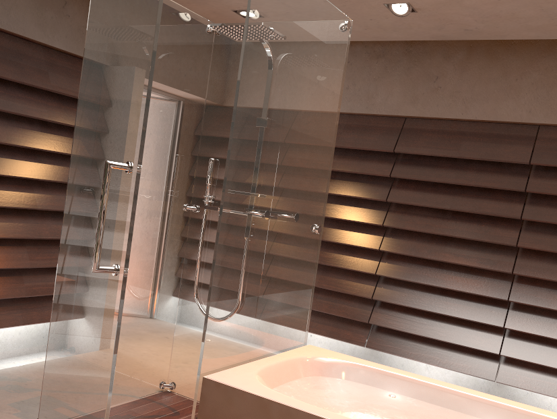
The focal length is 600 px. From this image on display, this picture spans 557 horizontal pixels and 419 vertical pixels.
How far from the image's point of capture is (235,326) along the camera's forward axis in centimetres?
254

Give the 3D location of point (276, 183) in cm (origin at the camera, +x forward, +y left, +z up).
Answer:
(267, 1, 11)

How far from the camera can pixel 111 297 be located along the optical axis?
2.16m

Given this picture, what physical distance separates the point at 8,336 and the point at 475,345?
126 inches

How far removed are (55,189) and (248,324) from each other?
206 centimetres

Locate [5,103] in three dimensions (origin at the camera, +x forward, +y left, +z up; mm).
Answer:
(3606, 1623, 627)

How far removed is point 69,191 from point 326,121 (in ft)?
4.19

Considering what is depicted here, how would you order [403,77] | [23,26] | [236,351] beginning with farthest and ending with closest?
[403,77]
[23,26]
[236,351]

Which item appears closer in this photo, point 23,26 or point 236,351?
point 236,351

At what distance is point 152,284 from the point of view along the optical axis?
3374 mm

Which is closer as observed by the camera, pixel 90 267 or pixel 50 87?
pixel 90 267

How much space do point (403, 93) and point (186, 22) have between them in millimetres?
1941

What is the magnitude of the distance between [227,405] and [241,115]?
1.13m

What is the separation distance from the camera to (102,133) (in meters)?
2.44

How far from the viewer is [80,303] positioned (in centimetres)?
246

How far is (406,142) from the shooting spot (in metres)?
4.53

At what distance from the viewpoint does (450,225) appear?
4316 mm

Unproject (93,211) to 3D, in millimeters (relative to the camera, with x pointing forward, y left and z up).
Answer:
(2431, 745, -9)

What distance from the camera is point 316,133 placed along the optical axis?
115 inches

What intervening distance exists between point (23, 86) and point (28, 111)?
18 cm

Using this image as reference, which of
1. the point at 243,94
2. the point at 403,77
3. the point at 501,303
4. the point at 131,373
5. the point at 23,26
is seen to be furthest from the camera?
the point at 403,77

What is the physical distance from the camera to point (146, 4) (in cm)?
217

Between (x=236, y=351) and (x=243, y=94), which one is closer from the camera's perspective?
(x=243, y=94)
